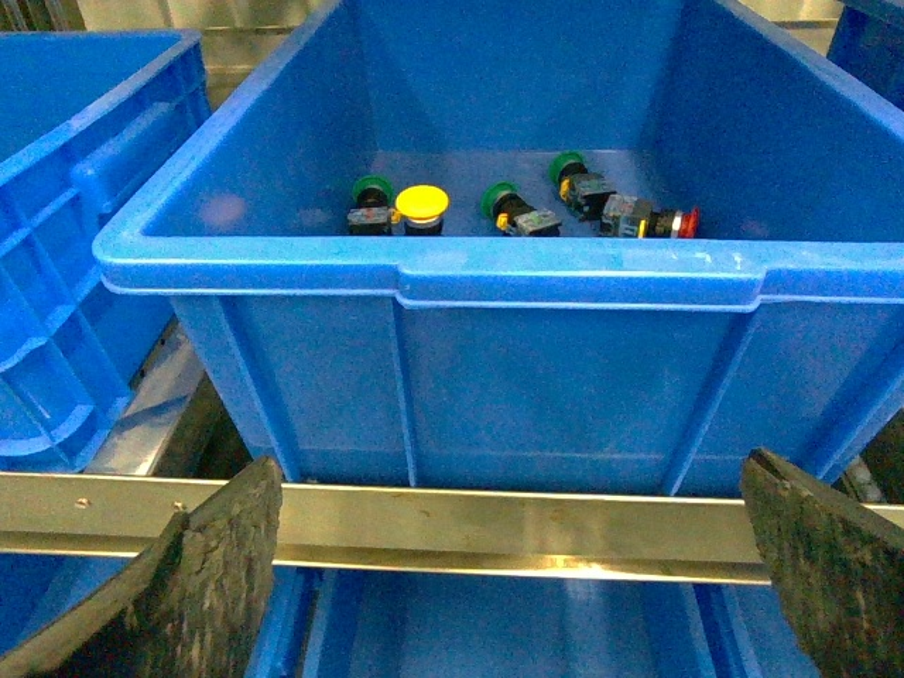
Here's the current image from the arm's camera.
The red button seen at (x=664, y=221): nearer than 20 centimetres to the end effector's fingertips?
nope

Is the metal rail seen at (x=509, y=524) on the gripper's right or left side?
right

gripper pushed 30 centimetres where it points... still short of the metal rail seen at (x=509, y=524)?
nope

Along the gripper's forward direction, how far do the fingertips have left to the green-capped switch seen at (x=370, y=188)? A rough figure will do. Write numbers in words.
forty-four centimetres

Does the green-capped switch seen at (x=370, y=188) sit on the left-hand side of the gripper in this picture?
yep

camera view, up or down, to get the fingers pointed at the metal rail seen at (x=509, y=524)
down

